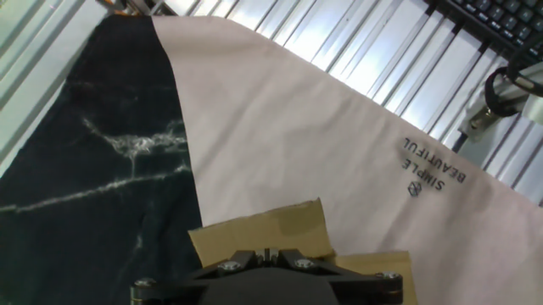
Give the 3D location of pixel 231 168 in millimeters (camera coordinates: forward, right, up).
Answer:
(459, -51, -23)

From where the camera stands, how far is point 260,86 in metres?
0.47

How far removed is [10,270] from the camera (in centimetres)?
44.7

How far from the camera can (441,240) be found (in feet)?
1.49

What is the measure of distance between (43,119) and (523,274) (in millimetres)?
598

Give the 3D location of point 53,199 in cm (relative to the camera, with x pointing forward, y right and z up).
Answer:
(45.4, -26.0, -6.0)

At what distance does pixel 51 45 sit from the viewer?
467mm

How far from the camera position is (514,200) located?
0.46 m

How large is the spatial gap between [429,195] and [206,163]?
0.27 meters

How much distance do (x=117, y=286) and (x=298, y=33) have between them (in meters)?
0.37

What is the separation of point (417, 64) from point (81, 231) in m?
0.45

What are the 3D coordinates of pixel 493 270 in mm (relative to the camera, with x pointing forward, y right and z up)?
(451, 257, -143)

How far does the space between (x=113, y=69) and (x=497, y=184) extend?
480 mm

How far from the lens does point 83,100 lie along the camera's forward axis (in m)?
0.46

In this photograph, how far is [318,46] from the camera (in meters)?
0.47

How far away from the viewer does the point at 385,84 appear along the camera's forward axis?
0.47 m

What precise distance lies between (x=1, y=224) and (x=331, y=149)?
1.310ft

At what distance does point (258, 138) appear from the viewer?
461 mm
